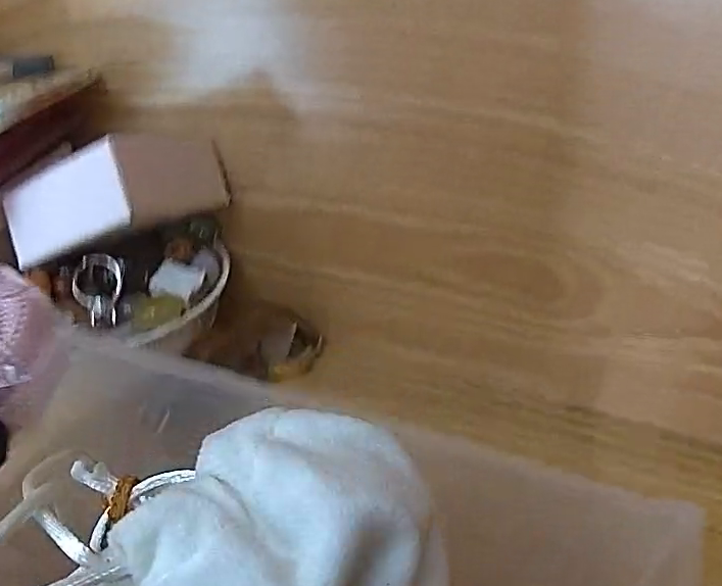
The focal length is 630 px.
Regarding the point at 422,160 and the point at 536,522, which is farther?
the point at 422,160

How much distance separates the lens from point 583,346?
0.901 feet

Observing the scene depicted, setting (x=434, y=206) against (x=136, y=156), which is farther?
(x=434, y=206)

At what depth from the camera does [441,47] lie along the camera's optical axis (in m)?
0.23

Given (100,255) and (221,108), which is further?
(221,108)

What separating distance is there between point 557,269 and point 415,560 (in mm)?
201

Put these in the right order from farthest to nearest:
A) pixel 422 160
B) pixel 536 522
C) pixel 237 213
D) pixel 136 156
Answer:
pixel 237 213
pixel 422 160
pixel 136 156
pixel 536 522

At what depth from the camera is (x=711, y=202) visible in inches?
8.84

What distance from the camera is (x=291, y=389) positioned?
294 mm

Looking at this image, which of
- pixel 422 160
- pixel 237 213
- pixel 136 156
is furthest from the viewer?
pixel 237 213

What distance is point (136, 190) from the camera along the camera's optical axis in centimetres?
22.9

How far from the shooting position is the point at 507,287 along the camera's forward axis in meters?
0.28

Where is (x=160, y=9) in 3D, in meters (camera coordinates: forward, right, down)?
(0.256, -0.082, -0.132)

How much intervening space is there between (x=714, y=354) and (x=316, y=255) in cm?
18.9

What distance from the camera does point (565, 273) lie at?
0.26 metres

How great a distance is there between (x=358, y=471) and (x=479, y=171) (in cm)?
18.8

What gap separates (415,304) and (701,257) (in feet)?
0.43

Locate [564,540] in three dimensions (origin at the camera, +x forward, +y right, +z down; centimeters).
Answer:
(16.4, 6.0, 6.7)

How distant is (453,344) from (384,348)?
35mm

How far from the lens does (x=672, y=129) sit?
21.8 centimetres

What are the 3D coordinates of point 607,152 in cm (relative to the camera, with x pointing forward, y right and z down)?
(23.2, 9.7, -5.9)

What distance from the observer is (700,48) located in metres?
0.20

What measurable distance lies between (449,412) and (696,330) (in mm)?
122
